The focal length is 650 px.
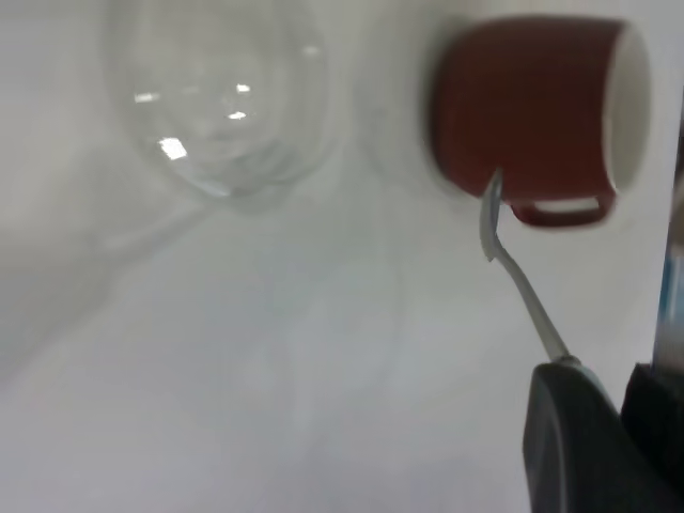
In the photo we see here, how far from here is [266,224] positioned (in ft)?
0.838

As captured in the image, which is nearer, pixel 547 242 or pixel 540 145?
pixel 540 145

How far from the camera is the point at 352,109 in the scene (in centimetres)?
28.9

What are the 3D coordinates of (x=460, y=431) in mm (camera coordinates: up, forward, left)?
(-105, 413, -70)

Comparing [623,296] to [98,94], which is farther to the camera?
[623,296]

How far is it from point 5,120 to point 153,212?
0.170 feet

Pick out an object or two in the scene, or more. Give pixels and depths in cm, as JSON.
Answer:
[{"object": "red cup", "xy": [524, 106], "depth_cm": 29.7}, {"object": "spoon", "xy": [511, 262], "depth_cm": 44.4}, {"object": "lid", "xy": [219, 102], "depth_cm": 22.9}, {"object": "table", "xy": [267, 353], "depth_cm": 26.6}]

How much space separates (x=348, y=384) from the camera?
0.313 m

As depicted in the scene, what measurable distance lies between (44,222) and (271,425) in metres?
0.130

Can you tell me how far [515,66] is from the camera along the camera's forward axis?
0.302m

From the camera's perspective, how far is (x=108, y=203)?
0.660ft

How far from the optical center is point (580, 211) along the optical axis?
0.369 meters

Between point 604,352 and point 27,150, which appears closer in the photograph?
point 27,150

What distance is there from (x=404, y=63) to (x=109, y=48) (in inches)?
6.22

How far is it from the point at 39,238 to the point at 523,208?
263 mm

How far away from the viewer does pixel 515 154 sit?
30.7cm

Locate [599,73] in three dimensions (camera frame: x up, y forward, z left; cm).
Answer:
(8.2, 28.2, -10.7)

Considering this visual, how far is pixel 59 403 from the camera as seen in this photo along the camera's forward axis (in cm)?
19.8
